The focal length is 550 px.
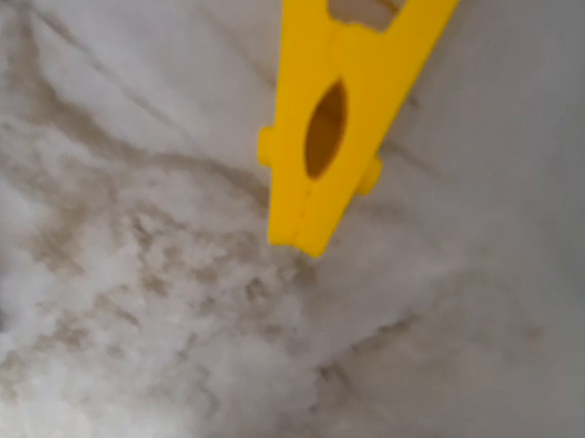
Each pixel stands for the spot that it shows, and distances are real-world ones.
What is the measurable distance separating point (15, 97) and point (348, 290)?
0.195ft

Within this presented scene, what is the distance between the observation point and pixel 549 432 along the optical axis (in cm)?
9.1

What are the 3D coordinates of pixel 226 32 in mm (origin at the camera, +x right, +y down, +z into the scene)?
(-10, -25, 85)

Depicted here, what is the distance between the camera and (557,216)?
8.7 centimetres

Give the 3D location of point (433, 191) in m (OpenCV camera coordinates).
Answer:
(0.021, -0.003, 0.087)

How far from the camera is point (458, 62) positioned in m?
0.085

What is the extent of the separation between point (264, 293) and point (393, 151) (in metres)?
0.028

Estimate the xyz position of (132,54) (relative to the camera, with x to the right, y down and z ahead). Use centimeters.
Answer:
(-2.4, -2.2, 8.5)

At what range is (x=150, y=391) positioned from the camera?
0.300ft

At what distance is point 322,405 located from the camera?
0.091 metres

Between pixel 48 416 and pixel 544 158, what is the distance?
90 mm

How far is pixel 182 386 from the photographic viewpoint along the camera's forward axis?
91 millimetres

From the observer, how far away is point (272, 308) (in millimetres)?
90

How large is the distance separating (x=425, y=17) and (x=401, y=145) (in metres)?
0.019

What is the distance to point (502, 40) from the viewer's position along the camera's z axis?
8.5cm

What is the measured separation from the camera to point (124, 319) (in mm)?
90

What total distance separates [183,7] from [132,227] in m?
0.031

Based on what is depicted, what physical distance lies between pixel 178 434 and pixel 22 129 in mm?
54
